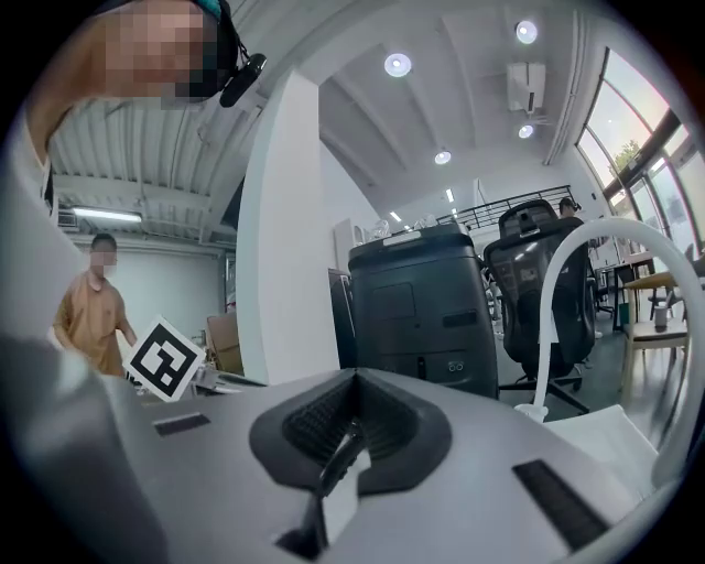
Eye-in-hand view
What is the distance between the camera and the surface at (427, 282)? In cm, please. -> 55.0 cm.
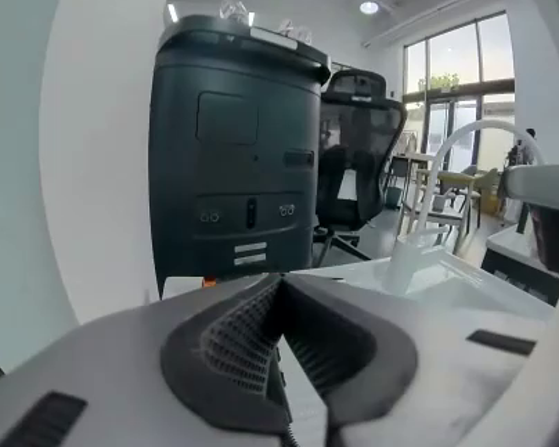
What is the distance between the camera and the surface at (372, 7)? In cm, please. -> 335.1 cm.
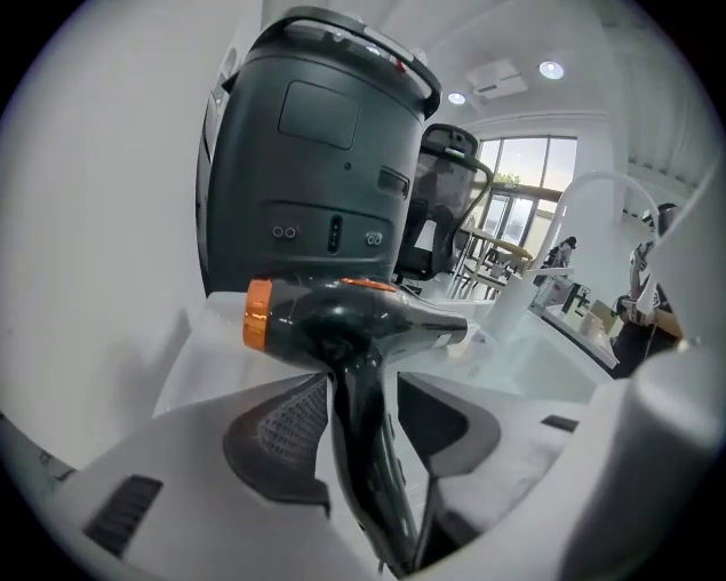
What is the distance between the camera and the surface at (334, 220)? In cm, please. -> 37.7 cm.
